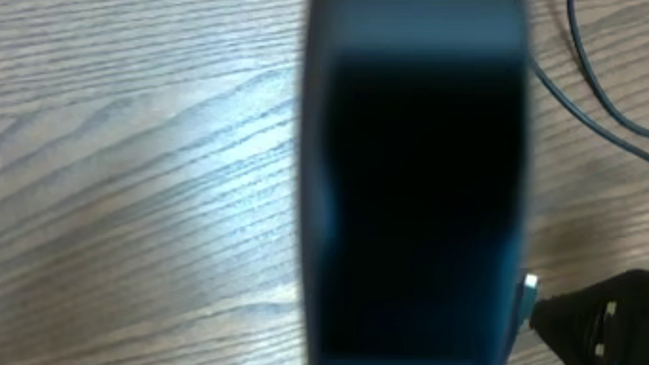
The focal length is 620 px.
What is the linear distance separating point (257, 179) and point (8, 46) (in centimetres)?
14.2

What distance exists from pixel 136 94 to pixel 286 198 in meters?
0.098

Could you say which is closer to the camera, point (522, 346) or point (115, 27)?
point (115, 27)

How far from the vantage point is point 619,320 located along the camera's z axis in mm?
283

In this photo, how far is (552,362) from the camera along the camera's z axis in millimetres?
393

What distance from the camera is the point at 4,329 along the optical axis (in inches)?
12.34

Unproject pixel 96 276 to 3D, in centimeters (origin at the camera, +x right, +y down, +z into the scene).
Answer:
(-11.9, 4.9, 32.6)

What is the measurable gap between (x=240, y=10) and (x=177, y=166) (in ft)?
0.311

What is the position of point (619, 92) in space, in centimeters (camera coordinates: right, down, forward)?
(20.3, -6.2, 41.8)

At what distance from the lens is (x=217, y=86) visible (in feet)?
1.145

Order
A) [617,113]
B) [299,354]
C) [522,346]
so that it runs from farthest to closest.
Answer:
[617,113] → [522,346] → [299,354]

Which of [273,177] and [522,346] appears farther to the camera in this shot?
[522,346]

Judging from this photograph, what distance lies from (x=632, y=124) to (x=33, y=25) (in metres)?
0.374

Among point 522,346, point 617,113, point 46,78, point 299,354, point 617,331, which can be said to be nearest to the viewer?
point 617,331

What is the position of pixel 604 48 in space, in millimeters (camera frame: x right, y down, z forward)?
(191, -91, 417)

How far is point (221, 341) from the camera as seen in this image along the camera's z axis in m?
0.340

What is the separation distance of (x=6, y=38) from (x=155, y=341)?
0.566 feet

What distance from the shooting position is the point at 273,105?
0.356 meters

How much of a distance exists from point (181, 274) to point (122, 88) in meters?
0.104

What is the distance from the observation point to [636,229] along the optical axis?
416 millimetres

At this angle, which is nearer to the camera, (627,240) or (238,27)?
(238,27)

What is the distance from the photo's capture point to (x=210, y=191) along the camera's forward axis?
0.344 meters

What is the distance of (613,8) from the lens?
0.420m
